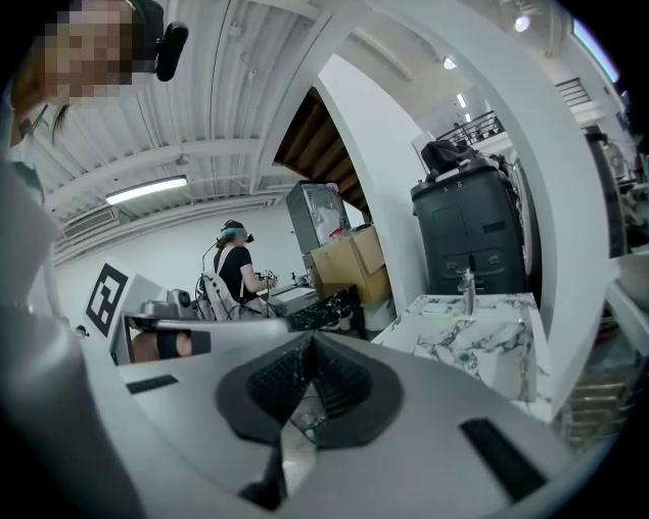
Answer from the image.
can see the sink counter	yes
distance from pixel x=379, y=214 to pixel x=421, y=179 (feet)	3.6
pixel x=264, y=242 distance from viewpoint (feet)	10.5
